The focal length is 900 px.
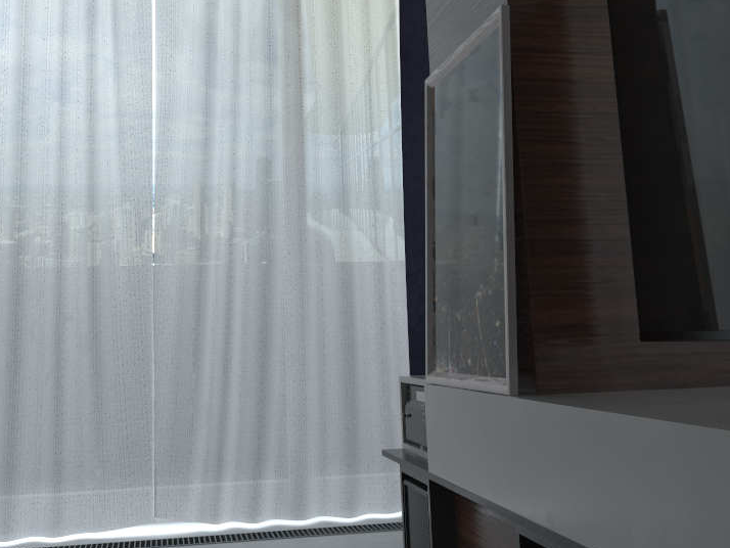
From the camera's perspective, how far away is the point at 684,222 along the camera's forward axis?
1.40m

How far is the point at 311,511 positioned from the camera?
318cm

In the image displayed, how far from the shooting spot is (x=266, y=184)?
3188mm

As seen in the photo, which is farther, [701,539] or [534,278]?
[534,278]

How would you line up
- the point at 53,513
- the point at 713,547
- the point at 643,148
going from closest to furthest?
the point at 713,547
the point at 643,148
the point at 53,513

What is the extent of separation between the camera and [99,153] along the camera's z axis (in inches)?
121

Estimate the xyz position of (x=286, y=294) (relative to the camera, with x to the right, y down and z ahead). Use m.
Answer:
(-0.28, 0.07, 3.23)

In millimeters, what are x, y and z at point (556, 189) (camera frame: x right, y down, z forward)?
(345, -153, 1637)

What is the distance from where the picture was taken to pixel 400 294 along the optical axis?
3.33m

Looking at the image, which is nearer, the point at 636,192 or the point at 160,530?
the point at 636,192

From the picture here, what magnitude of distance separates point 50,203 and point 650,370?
2.17 metres

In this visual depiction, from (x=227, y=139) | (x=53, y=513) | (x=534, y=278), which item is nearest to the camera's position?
(x=534, y=278)

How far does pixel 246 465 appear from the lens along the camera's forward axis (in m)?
3.15

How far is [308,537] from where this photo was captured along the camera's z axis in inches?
116

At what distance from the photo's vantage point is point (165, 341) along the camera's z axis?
3.12 metres

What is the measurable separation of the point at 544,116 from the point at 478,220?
25cm

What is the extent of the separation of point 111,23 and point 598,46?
203cm

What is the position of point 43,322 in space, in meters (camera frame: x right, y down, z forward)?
(-1.09, 0.16, 3.05)

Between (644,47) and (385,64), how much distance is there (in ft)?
6.49

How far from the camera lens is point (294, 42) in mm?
3281

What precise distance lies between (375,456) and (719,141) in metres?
2.17

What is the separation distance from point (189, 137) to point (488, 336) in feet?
6.01

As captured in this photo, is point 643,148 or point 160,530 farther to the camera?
point 160,530
